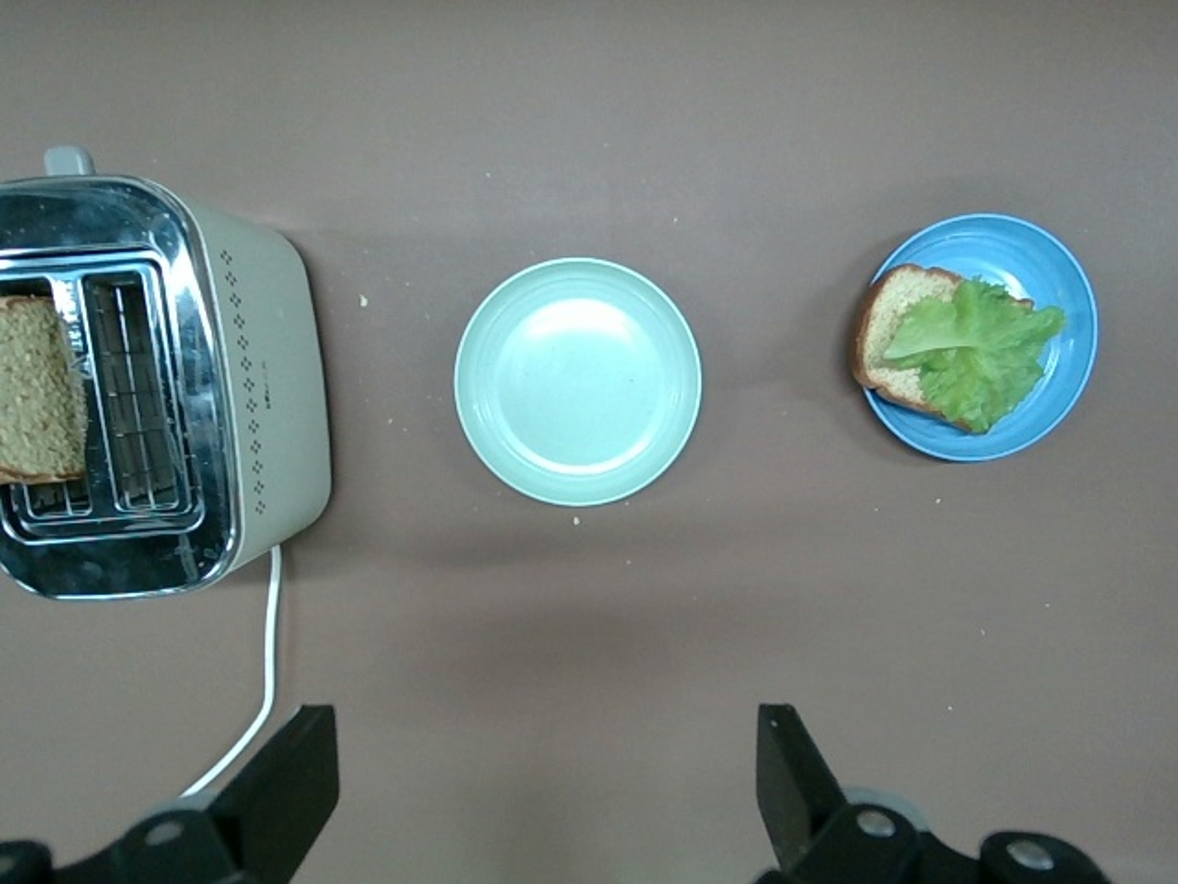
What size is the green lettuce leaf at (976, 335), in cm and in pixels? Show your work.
Physical size ~ 10.4 cm
Edges: (940, 410), (1001, 286)
Size in the image = sqrt((1001 - 940)**2 + (410 - 286)**2) = 138 px
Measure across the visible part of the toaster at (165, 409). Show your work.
Physical size ~ 23.6 cm
Edges: (165, 190), (165, 592)
Size in the image = 592 - 190 = 402 px
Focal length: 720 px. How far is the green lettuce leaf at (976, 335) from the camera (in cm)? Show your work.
Distance = focal length * physical size / size in the image = 720 * 10.4 / 138 = 54.3 cm
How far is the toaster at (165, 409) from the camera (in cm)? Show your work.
Distance = focal length * physical size / size in the image = 720 * 23.6 / 402 = 42.3 cm
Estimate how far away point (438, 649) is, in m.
0.624
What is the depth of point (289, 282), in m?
0.526
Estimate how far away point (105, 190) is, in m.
0.396
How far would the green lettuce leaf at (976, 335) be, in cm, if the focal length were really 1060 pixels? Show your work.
Distance = focal length * physical size / size in the image = 1060 * 10.4 / 138 = 79.9 cm
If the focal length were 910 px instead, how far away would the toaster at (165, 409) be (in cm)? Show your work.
Distance = focal length * physical size / size in the image = 910 * 23.6 / 402 = 53.4 cm
